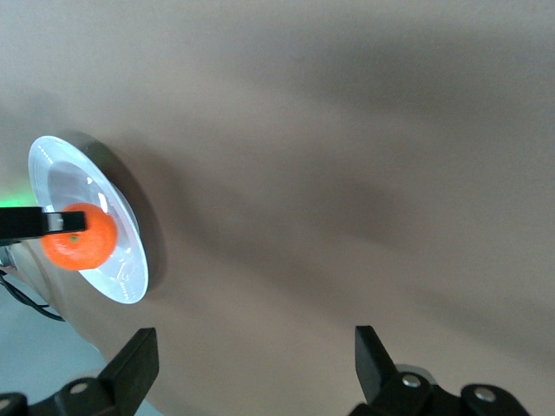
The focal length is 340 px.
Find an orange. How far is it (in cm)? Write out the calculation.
Position in the image: (81, 250)
Edges: (61, 266), (102, 211)
Apparent size = sqrt((102 - 61)^2 + (266 - 211)^2) = 69 px
Physical size ≈ 7.4 cm
Depth = focal length * physical size / apparent size = 340 * 7.4 / 69 = 36.5 cm
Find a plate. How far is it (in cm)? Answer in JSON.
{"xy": [66, 178], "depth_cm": 40.6}
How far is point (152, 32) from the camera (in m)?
0.26
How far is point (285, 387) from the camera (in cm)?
36.2
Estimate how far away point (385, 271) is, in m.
0.23
